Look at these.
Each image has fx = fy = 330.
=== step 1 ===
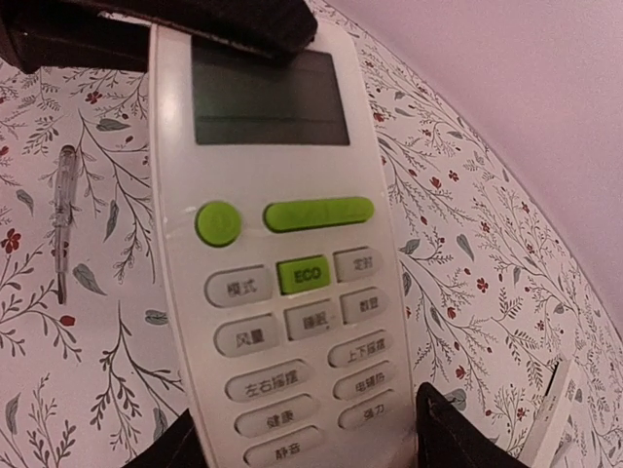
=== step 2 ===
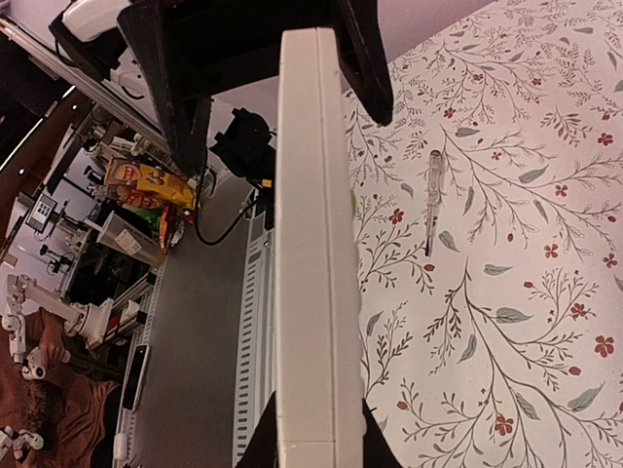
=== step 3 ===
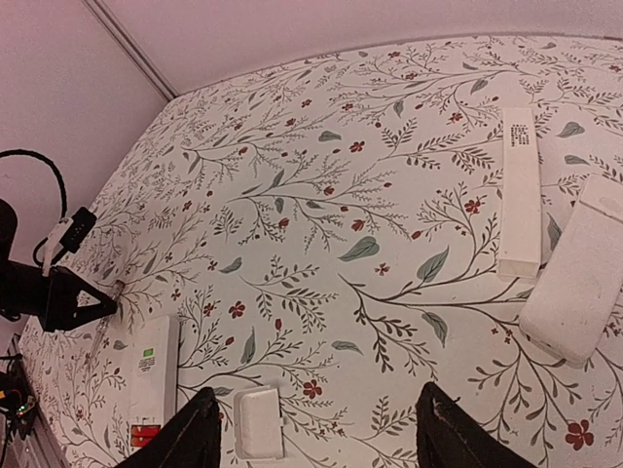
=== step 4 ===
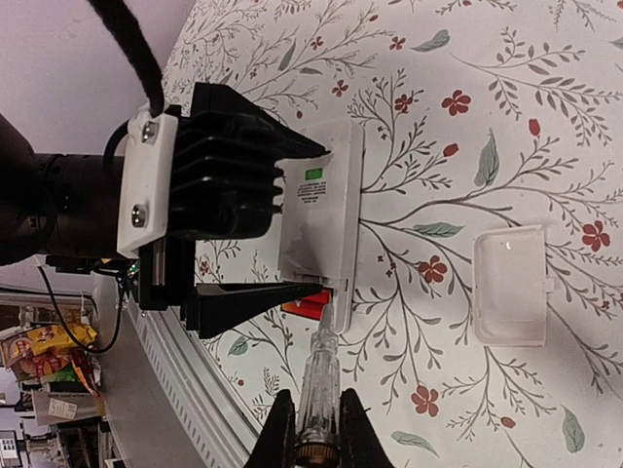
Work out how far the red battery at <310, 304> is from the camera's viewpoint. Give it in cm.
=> 20.4 cm.
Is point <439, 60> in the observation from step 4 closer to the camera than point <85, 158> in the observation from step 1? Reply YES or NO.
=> YES.
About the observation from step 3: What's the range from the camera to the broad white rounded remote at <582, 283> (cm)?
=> 15.5 cm.
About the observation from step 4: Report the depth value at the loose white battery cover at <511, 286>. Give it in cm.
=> 13.8 cm.
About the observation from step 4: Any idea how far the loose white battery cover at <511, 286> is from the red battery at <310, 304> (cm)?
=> 11.9 cm.
